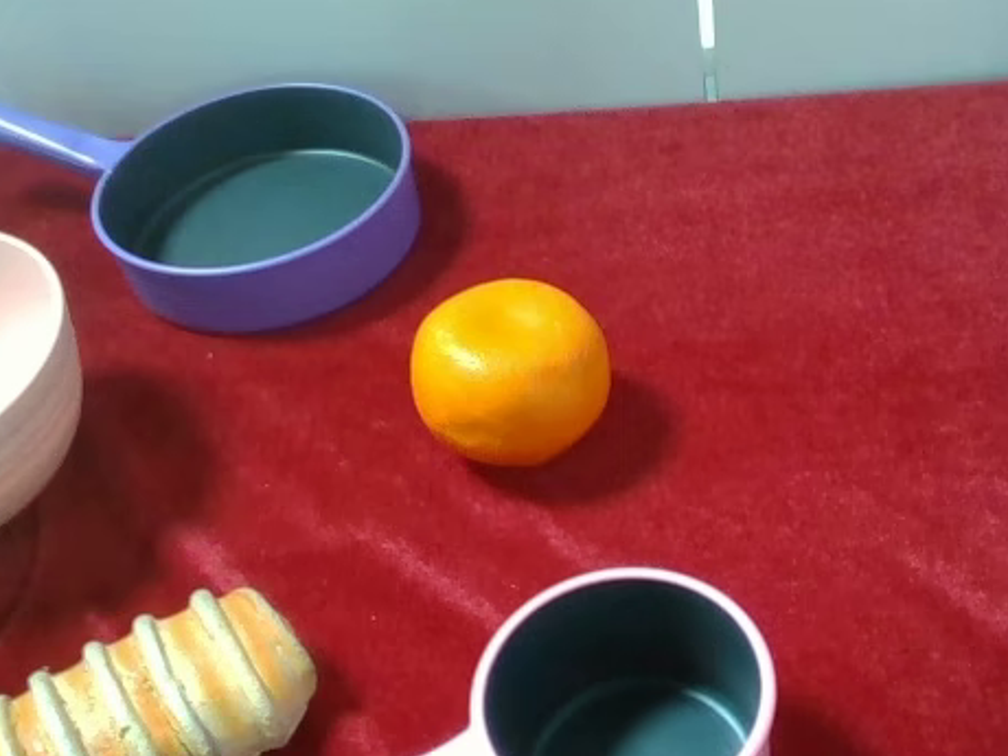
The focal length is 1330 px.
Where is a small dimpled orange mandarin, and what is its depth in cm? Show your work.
Location: (511, 364)
Opposite edges: (410, 372), (610, 372)
Size in the image = 610 − 410 = 200 px
Real size ≈ 7.3 cm
Depth = focal length × real size / size in the image = 1330 × 7.3 / 200 = 48.5 cm
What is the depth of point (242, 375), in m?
0.561
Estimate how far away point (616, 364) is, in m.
0.542
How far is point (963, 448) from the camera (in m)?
0.492
